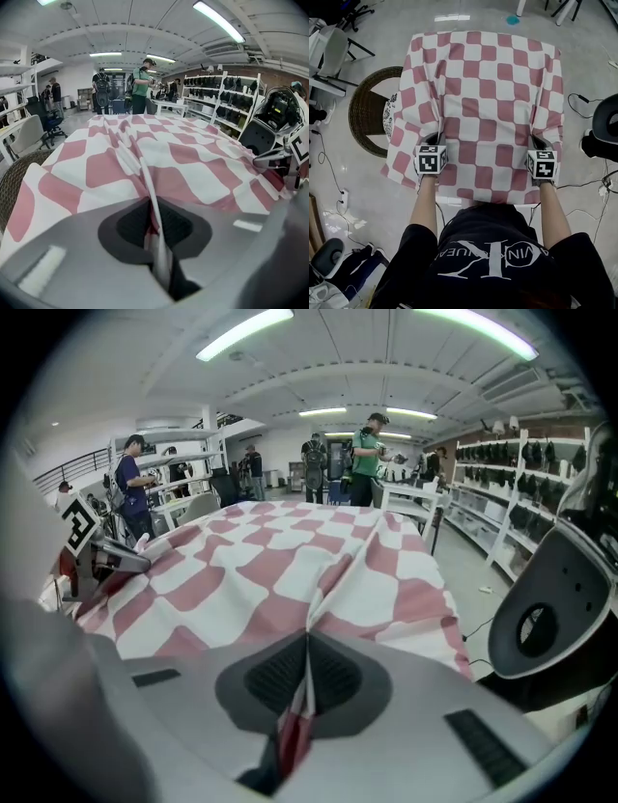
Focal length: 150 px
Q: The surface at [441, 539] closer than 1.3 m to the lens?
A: no
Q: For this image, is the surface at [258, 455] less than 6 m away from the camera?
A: yes
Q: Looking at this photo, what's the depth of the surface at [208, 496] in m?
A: 1.14
